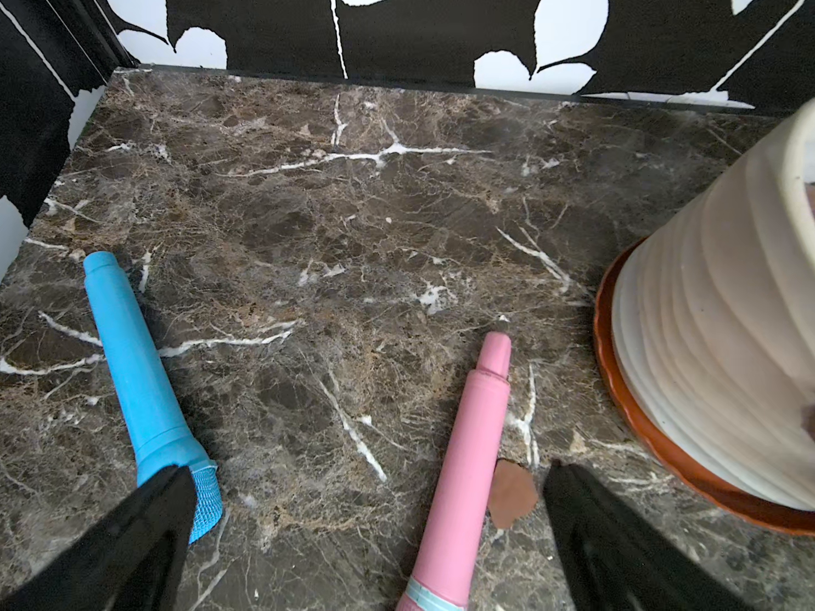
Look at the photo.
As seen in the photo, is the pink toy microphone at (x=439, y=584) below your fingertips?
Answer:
yes
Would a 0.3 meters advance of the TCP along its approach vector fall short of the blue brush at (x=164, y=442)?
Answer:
no
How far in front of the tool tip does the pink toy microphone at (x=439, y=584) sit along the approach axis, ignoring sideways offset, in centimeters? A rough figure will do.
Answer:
roughly 5 centimeters
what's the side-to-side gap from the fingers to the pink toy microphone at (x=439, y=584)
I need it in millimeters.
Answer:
41 millimeters right
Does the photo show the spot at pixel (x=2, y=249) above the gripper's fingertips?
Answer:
yes
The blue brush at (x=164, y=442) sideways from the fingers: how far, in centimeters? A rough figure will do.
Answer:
14 centimeters left
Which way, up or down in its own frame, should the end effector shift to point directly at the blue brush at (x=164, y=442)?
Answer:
down
